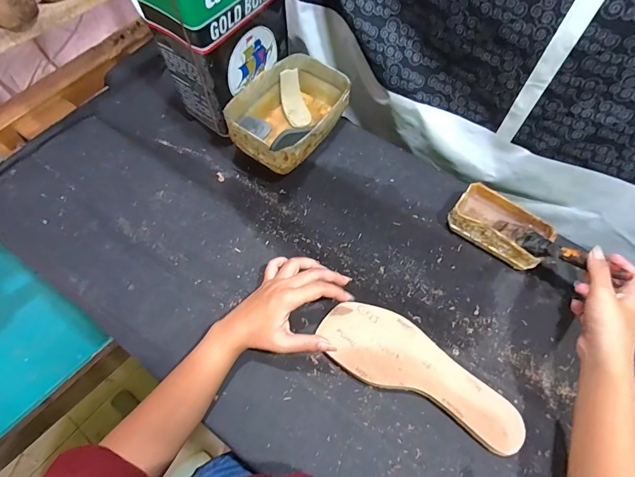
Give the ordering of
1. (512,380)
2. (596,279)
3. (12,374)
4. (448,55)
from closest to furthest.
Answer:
(596,279) → (512,380) → (448,55) → (12,374)

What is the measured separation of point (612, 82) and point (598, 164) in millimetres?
153

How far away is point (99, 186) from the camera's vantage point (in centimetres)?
53.9

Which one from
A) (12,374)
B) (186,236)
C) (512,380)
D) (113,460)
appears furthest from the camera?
(12,374)

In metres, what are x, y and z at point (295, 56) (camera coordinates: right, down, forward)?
(-0.034, -0.283, 0.576)

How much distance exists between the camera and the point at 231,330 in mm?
394

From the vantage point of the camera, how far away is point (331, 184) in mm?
561

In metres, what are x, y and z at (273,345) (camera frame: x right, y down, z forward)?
(-0.046, 0.112, 0.382)

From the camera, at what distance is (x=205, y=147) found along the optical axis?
62.7 centimetres

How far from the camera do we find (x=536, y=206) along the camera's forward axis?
0.755 m

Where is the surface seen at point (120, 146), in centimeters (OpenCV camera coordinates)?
(-30.5, -14.3, 57.4)

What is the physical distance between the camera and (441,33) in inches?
23.58

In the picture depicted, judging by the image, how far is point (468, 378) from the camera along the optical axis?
0.402m

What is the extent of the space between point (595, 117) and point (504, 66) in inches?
6.16

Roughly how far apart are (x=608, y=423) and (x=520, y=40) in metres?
0.494

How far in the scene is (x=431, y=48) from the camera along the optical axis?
2.073 feet

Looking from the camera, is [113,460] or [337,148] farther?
[337,148]

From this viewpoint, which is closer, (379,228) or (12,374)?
(379,228)

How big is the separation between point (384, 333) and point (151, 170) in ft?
1.355

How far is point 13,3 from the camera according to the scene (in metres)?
0.400

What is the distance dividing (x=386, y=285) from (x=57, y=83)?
630mm

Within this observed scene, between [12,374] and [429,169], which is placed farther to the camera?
[12,374]

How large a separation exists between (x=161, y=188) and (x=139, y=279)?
142 mm
